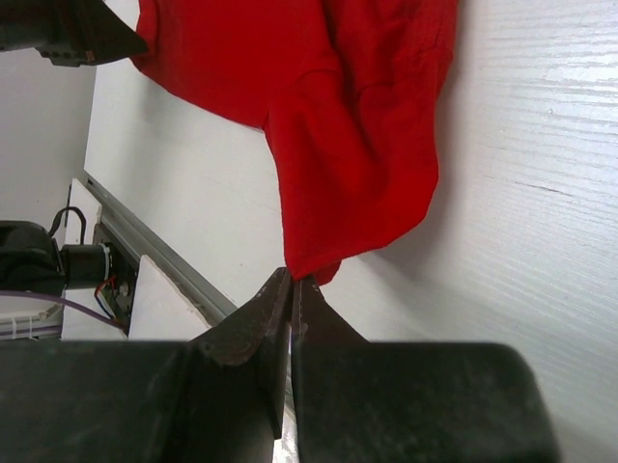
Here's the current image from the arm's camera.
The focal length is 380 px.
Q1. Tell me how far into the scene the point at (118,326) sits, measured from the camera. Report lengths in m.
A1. It's about 0.521 metres away.

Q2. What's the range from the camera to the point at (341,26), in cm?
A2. 22.4 centimetres or so.

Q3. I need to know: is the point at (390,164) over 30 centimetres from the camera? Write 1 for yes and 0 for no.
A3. 0

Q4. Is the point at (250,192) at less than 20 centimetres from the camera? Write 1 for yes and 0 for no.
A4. 0

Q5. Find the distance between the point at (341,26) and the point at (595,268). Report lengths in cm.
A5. Just about 18.4 centimetres.

